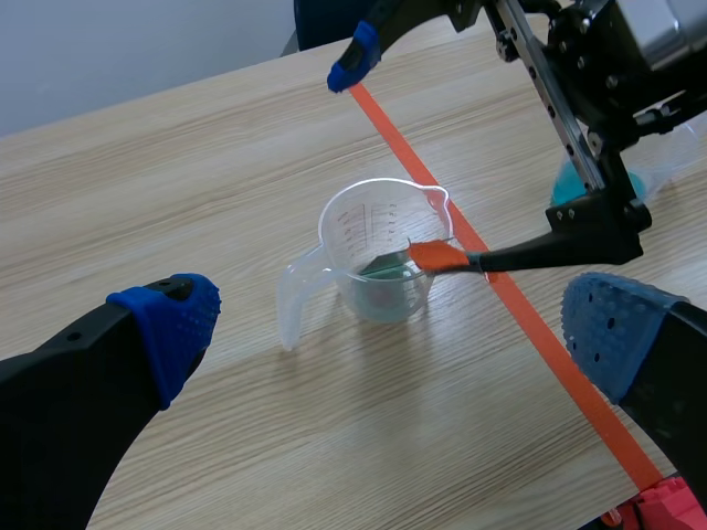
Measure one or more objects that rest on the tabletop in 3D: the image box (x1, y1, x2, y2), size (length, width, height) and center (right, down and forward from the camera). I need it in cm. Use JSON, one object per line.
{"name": "clear plastic measuring cup", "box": [277, 179, 452, 350], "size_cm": [13.2, 8.7, 8.5], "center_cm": [1.1, 1.1, 33.3]}

